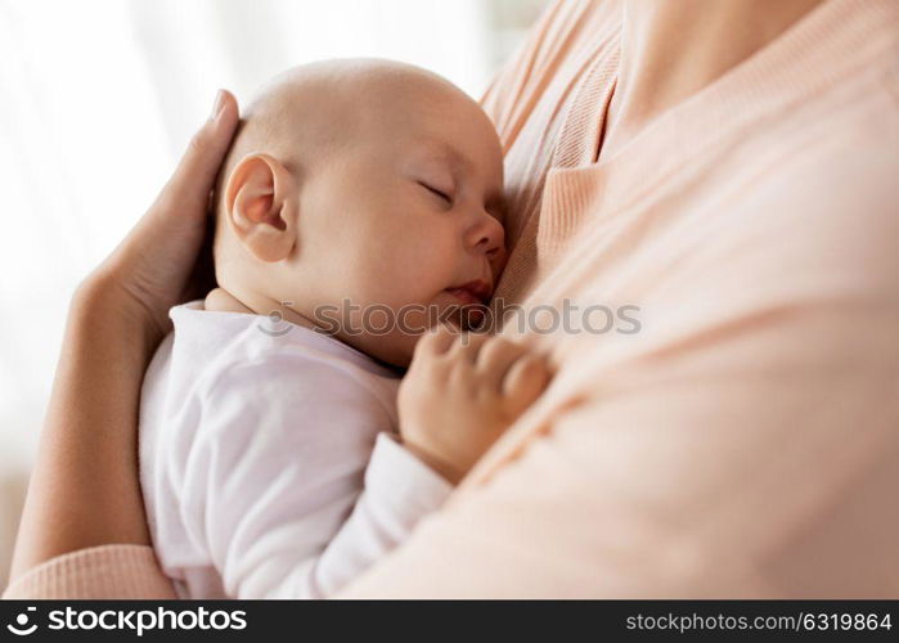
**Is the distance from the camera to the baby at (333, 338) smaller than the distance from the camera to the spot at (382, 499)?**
no

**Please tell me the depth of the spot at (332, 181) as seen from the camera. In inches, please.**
about 27.1 in

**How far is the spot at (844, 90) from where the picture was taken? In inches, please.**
about 21.6 in

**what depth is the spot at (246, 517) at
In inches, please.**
about 23.6 in

